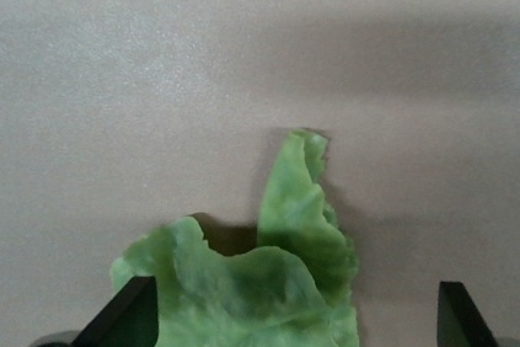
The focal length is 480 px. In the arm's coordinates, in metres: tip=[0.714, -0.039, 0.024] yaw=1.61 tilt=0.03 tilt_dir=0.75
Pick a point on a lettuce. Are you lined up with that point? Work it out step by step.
Lettuce: pixel (257, 339)
Where the gripper would land: (299, 293)
Gap right in the image ~ -0.019 m
Gap up in the image ~ -0.028 m
Image right, in the arm's axes = (cos(yaw), sin(yaw)) = (cos(1.61), sin(1.61)) = (-0.039, 0.999)
Image up, in the arm's axes = (-sin(yaw), cos(yaw)) = (-0.999, -0.039)
Move = gap right * image right + gap up * image up = -0.019 * (-0.039, 0.999) + (-0.028) * (-0.999, -0.039) = (0.029, -0.018) m
Target = tip + move = (0.714, -0.039) + (0.029, -0.018) = (0.743, -0.057) m
Length of the move = sqrt(0.029**2 + (-0.018)**2) = 0.034 m
Lined up (within 0.02 m)? 0.034 >= 0.02, so no
